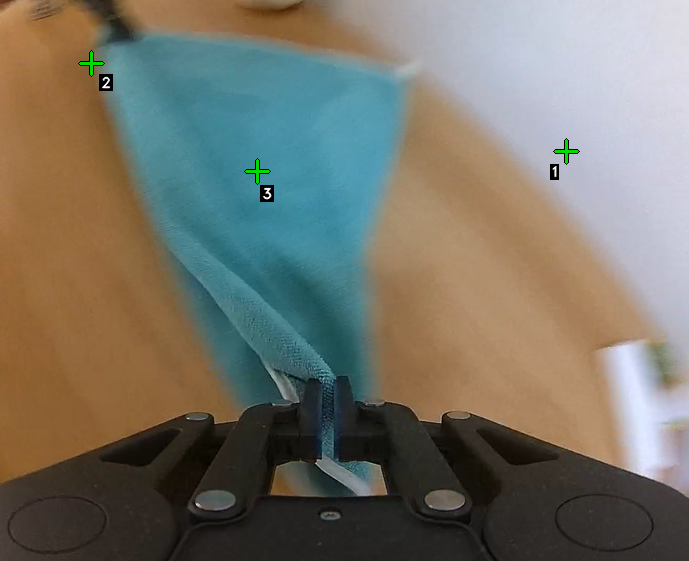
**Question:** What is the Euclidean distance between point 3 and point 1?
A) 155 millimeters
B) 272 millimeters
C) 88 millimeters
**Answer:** B

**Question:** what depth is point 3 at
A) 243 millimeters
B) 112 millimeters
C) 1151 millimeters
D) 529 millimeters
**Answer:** A

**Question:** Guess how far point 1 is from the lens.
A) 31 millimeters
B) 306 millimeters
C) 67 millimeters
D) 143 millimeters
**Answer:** B

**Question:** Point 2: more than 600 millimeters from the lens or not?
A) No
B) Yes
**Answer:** A

